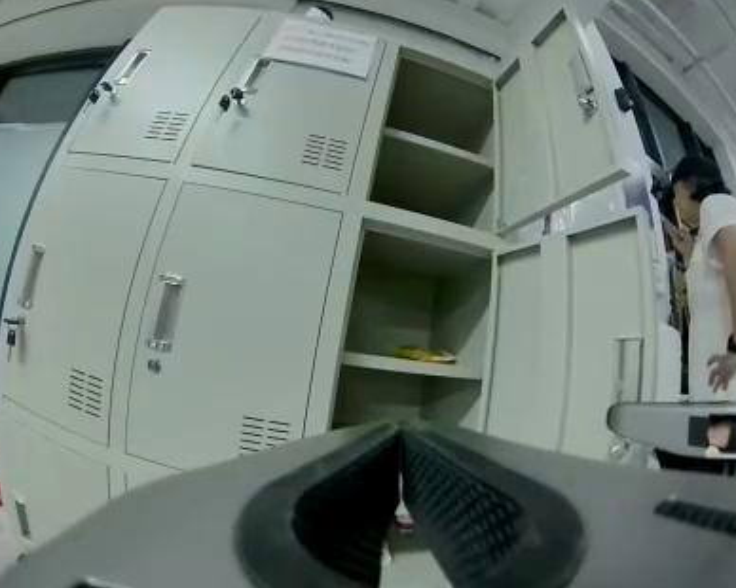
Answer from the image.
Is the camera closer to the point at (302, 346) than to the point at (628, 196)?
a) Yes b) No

a) Yes

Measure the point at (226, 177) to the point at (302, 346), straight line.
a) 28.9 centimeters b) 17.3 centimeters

a) 28.9 centimeters

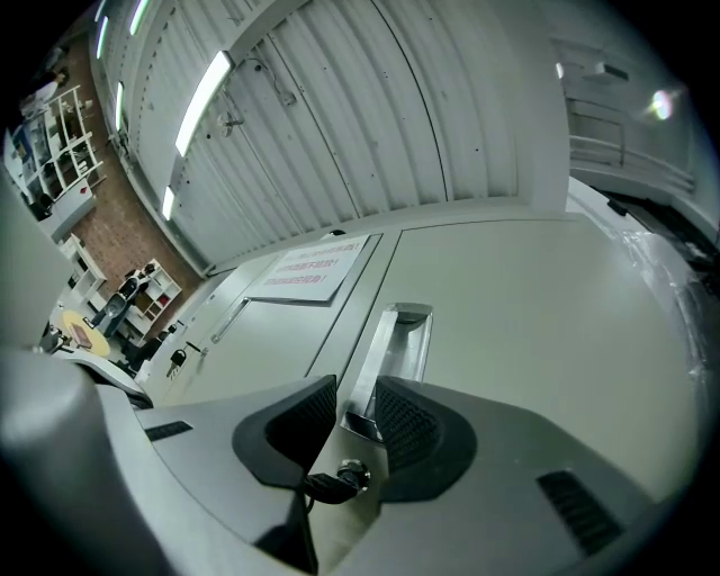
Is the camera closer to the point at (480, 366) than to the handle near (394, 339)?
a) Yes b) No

a) Yes

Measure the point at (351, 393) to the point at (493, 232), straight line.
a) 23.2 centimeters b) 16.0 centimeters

a) 23.2 centimeters

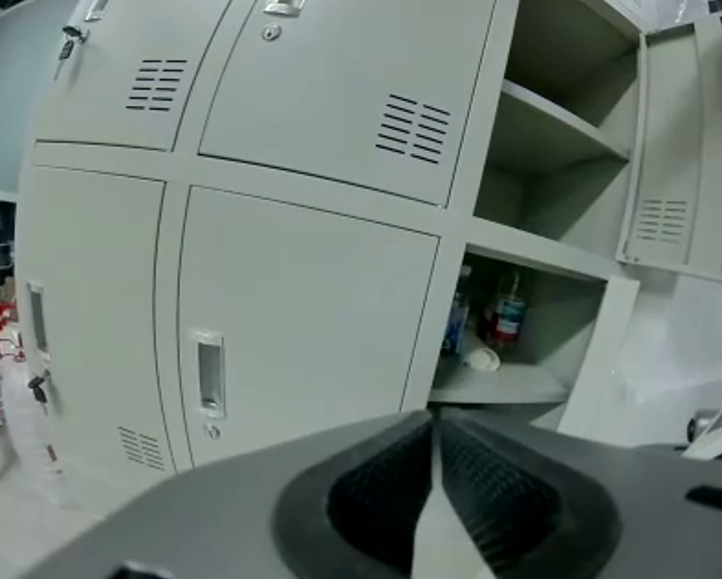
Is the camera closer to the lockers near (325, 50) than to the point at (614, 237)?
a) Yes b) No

a) Yes

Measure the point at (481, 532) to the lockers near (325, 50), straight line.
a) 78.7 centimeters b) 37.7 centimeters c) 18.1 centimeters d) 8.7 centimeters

b) 37.7 centimeters

